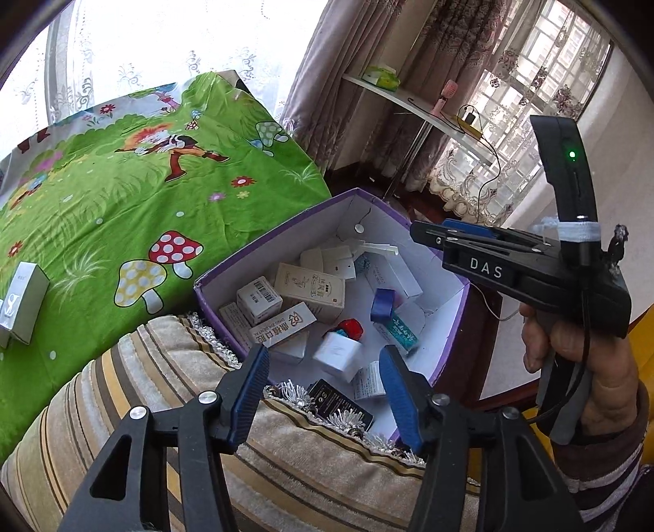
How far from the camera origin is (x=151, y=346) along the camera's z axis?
14.8cm

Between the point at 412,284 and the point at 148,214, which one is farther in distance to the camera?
the point at 412,284

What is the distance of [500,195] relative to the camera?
123.6 centimetres

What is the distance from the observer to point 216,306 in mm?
277

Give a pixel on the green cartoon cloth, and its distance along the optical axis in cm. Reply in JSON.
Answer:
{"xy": [122, 197], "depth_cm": 25.6}

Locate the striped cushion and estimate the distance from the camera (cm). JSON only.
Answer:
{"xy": [135, 368], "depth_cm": 12.4}

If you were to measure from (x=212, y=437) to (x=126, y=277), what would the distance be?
0.230 meters

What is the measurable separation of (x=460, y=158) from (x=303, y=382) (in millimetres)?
1638

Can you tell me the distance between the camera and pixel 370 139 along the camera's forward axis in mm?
1447

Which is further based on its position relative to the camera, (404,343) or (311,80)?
(311,80)

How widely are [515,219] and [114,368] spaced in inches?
70.45

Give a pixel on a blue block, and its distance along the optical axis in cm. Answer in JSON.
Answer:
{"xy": [383, 305], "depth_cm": 36.4}

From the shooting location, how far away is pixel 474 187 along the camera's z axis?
1.323 meters

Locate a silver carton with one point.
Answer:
[22,301]

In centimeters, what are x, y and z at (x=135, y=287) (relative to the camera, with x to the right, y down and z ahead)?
(-18.8, 0.4, 20.4)

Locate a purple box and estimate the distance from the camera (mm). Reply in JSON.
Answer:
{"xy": [229, 264], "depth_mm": 250}

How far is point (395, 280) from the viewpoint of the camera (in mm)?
374

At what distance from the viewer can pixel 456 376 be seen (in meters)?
0.929

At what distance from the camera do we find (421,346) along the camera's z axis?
0.358 metres

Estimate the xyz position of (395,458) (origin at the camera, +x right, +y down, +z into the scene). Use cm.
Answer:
(4.4, 10.6, 12.1)

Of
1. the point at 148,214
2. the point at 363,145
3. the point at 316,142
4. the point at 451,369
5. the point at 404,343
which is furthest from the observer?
the point at 363,145

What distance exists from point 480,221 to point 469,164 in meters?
0.393
